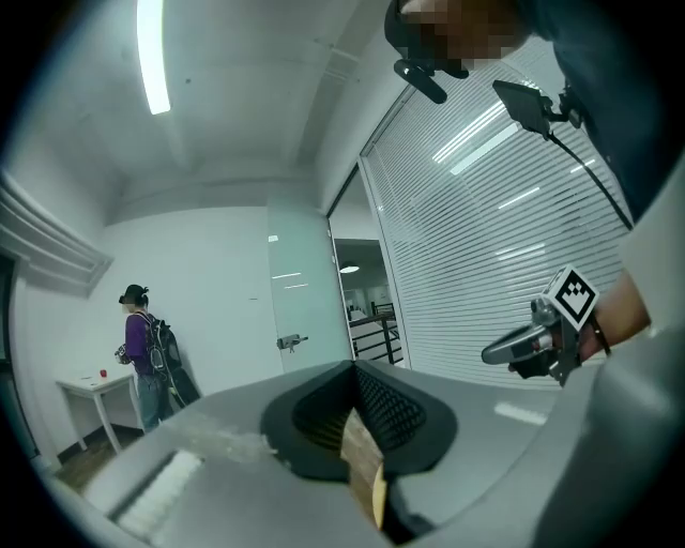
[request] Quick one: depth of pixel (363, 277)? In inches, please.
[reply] Roughly 142.9 in from the viewpoint.
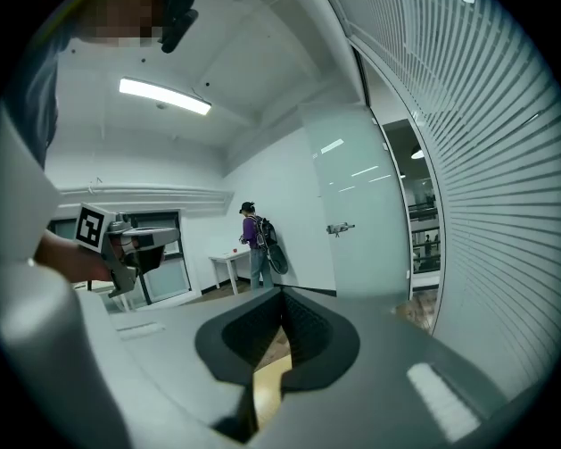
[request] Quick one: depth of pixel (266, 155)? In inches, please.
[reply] Roughly 86.2 in from the viewpoint.
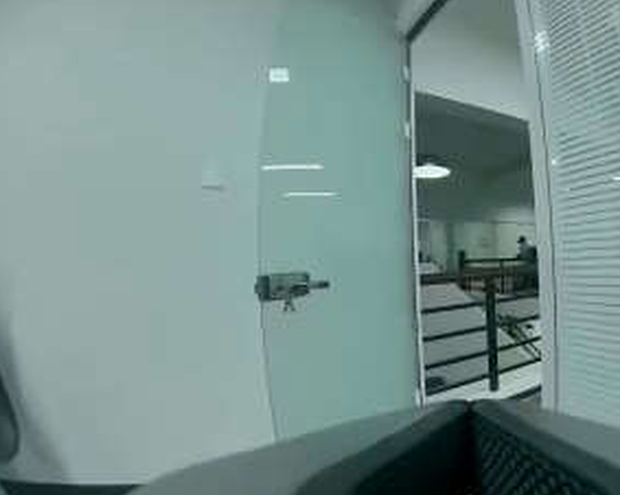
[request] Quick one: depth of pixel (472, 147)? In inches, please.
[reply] Roughly 109.7 in from the viewpoint.
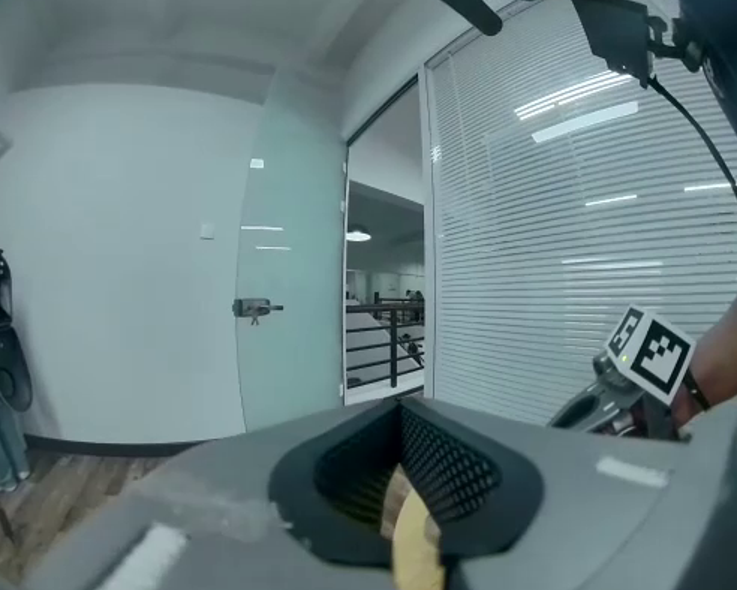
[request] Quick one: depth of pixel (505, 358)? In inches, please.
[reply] Roughly 26.1 in from the viewpoint.
